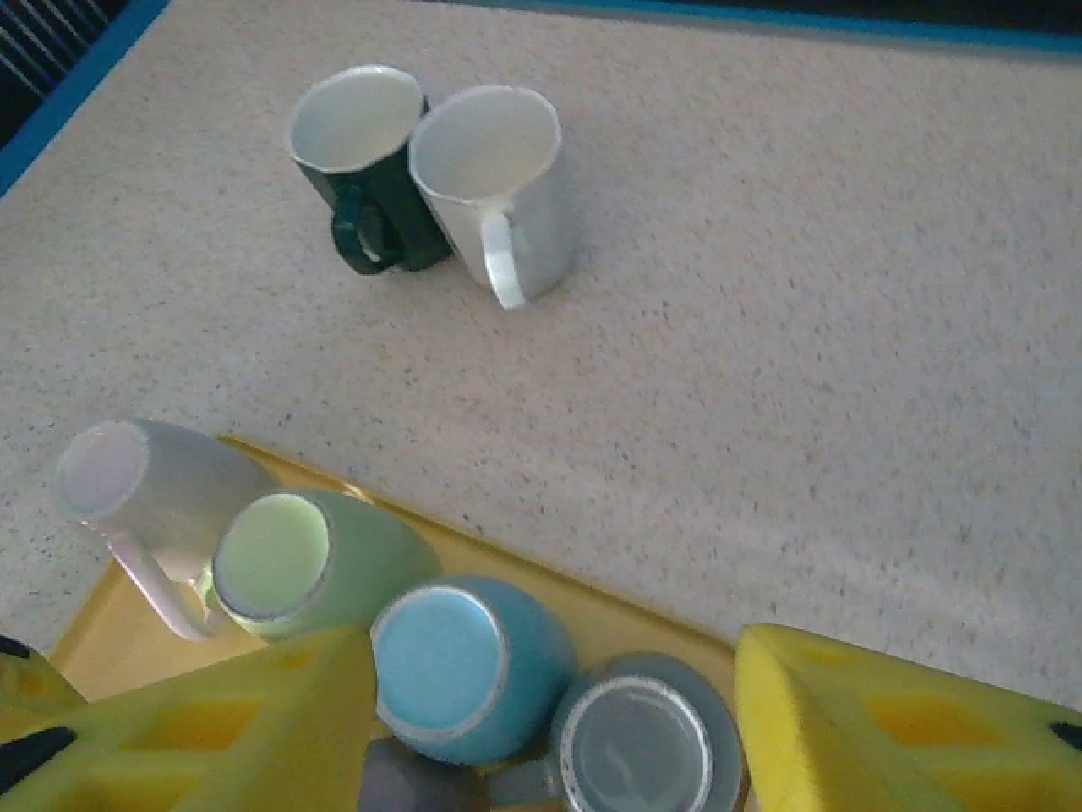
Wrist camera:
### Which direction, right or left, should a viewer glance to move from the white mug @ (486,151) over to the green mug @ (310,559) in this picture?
Left

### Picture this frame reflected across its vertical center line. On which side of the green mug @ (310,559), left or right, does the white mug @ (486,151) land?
Left

